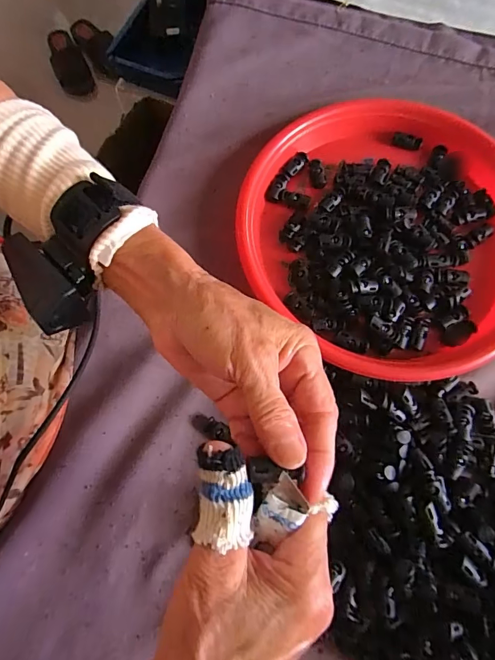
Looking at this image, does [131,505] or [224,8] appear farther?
[224,8]

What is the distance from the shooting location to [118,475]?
32.1 centimetres

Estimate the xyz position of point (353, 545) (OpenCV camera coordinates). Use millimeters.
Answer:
(72, 147, 299)

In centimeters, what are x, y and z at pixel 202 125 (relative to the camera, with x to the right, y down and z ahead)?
(-4.7, -21.1, 39.6)

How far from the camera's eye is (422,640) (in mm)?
281

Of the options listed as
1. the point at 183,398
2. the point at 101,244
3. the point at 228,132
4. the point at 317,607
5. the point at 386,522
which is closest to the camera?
the point at 317,607

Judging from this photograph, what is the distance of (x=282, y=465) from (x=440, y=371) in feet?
0.598

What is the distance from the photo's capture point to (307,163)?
378mm

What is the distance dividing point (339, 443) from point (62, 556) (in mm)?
223

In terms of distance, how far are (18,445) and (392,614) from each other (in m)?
0.275

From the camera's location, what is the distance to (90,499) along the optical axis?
31.9 cm

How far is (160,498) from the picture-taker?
0.321 m

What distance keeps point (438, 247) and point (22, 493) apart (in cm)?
39.1

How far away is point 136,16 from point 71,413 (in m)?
0.823

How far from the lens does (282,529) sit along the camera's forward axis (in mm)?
197

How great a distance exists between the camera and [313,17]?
42.6cm

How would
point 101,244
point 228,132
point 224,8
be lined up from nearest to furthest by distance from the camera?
1. point 101,244
2. point 228,132
3. point 224,8

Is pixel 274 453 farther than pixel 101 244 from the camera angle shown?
No

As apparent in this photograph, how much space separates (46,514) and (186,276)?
0.228m

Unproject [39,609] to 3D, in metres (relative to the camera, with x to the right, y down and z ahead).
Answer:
(-0.151, 0.200, 0.304)

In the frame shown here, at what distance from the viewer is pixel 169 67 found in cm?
72.1

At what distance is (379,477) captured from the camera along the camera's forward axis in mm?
305

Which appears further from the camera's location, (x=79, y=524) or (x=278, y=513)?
(x=79, y=524)
